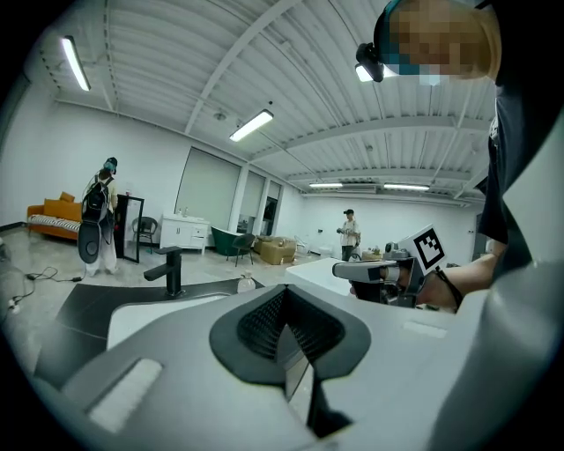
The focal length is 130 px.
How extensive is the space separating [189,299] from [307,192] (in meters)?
5.068

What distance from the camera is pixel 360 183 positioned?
12.323ft

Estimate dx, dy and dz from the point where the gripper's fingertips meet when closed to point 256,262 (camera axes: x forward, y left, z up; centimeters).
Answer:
(298.0, 67.4, -92.0)

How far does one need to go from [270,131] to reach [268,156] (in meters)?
0.785

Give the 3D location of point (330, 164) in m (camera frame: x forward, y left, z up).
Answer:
(3.288, -1.243, 1.571)

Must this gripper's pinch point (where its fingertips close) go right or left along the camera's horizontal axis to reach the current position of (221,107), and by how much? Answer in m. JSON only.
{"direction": "left", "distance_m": 1.059}

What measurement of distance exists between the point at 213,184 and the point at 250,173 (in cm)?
126.0

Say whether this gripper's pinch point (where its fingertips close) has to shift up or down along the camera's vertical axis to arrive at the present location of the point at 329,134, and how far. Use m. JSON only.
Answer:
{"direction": "up", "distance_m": 1.598}

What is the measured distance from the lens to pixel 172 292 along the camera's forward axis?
0.357 metres

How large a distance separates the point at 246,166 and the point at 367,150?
3219mm

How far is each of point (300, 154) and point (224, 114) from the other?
2013 millimetres

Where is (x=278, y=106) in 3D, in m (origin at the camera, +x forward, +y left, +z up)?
(1.674, 0.073, 1.819)

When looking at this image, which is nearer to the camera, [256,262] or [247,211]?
[256,262]

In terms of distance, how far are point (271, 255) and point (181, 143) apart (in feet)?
11.508

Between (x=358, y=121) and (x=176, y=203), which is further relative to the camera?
(x=176, y=203)

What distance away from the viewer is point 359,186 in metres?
3.802

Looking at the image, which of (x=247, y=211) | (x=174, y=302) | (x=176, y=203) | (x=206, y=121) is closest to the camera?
(x=174, y=302)

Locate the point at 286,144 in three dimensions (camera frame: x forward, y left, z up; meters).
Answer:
(2.679, -0.071, 1.740)

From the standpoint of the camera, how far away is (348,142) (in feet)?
7.228

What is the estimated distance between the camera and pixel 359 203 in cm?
423.0

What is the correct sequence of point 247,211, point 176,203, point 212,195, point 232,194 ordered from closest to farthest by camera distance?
point 176,203, point 212,195, point 232,194, point 247,211

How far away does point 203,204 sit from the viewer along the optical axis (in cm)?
310.0

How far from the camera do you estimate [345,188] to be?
4141 millimetres

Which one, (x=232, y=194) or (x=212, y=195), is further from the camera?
(x=232, y=194)

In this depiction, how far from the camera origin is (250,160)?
3525mm

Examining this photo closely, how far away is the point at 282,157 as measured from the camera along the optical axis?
339.4cm

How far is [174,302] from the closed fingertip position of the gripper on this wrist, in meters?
0.502
